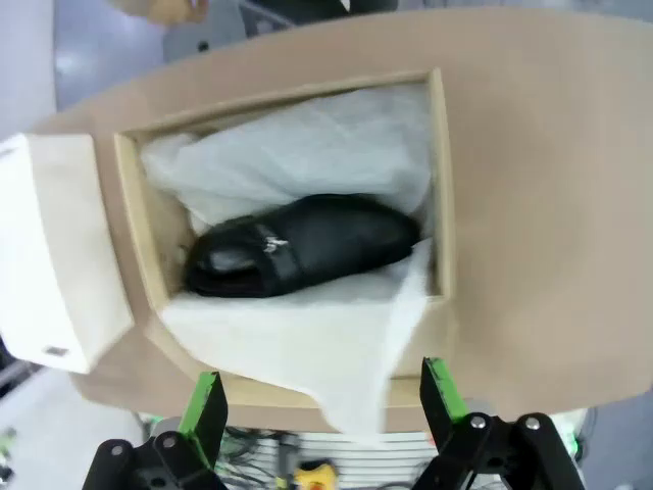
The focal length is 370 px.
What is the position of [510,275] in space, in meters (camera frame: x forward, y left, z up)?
(0.443, -0.240, -0.029)

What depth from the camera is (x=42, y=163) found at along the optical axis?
38.1 cm

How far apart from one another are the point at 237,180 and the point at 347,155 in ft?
0.386

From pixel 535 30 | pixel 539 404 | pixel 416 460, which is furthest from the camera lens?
pixel 416 460

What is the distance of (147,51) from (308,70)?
1.432 meters

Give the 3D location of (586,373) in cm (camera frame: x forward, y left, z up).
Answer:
(46.9, -41.5, -19.2)

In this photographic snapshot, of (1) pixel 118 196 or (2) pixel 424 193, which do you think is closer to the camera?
(2) pixel 424 193

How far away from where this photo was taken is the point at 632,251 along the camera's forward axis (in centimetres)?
39.8

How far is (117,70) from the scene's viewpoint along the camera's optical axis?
4.696 feet

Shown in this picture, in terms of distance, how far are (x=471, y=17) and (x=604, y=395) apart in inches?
24.29

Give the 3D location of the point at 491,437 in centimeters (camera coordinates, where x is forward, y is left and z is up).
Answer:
(9.1, -4.8, -5.3)

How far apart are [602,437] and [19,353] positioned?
251.3 cm

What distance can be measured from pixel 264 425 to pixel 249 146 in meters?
0.478

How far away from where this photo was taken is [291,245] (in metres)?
0.390

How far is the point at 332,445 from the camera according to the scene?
767 mm

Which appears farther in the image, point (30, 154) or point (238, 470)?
point (238, 470)

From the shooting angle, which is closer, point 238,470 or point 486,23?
point 486,23

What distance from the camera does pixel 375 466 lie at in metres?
0.772

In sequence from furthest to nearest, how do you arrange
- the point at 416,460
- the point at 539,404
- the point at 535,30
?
the point at 416,460
the point at 539,404
the point at 535,30

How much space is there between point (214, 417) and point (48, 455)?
6.566 ft

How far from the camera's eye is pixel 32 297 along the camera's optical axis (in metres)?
0.541

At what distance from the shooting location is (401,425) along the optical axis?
1.801ft

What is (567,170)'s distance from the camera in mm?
388
